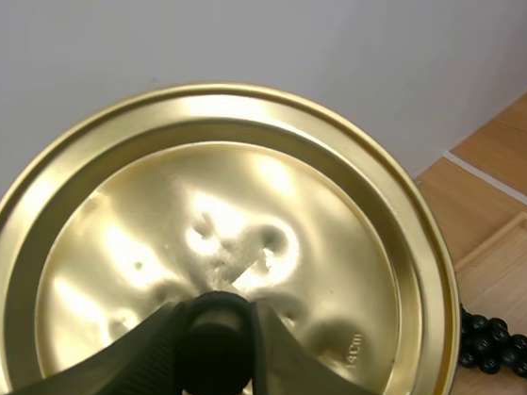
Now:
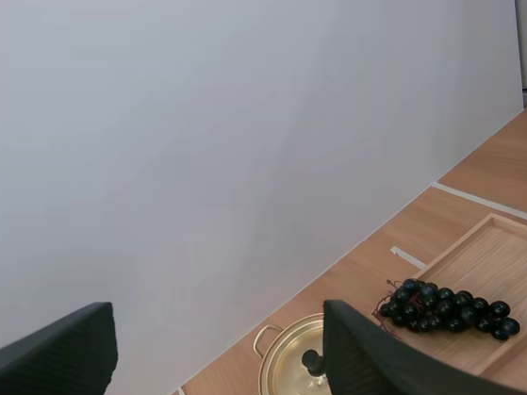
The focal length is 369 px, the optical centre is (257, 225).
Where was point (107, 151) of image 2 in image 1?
[8, 111]
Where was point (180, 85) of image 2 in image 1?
out of view
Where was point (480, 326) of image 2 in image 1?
[519, 372]
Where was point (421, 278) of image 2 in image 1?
hidden
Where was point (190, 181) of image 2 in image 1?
hidden
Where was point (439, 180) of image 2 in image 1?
[453, 150]
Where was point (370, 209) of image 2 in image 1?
hidden
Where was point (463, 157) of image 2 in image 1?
[482, 124]
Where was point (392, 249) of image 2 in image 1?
hidden
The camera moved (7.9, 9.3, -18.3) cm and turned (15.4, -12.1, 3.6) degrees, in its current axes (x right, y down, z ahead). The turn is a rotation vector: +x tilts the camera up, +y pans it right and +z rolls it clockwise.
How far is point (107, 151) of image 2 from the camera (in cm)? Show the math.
In image 1: (8, 111)
Lens distortion: small
Without the rotation = (8, 111) rotated by (-15.4, 12.1, -3.6) degrees = (113, 231)
Shift in y = 231 - 151 = 80 px
Pixels from centre = 231 - 225 = 6 px
Depth = (focal length * move down - pixels from centre * move ahead) / shift = (369 * 9.3 - 6 * (-18.3)) / 80 = (3431.7 - (-109.8)) / 80 = 3541.5 / 80 = 44.3 cm
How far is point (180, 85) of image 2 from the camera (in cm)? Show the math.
In image 1: out of view, so can't triangulate
Estimated depth ~ 44.8 cm
